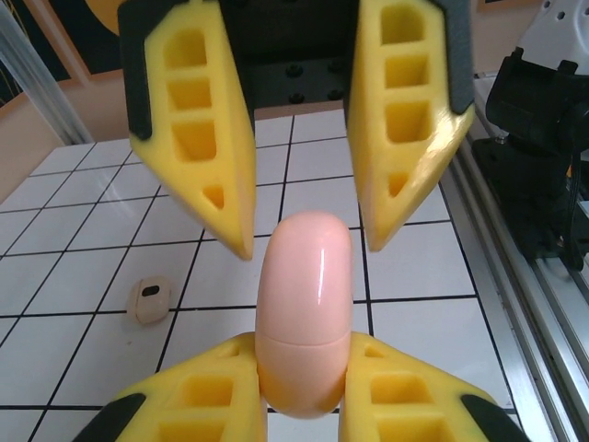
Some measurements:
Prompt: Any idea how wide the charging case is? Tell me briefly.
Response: 19 millimeters or so.

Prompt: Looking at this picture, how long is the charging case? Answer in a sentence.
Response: I make the charging case about 42 millimeters.

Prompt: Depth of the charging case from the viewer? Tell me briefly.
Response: Around 69 millimeters.

